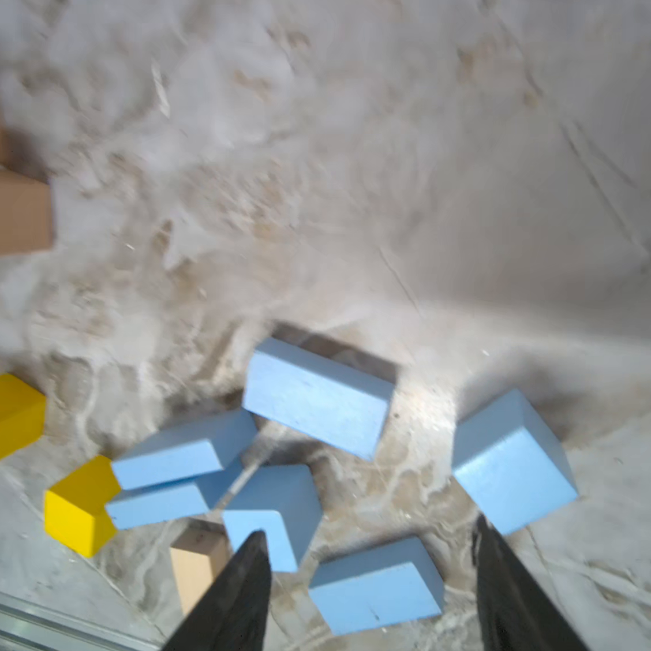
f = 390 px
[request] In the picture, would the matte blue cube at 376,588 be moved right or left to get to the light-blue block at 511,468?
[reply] right
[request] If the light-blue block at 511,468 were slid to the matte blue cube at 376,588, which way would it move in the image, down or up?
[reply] down
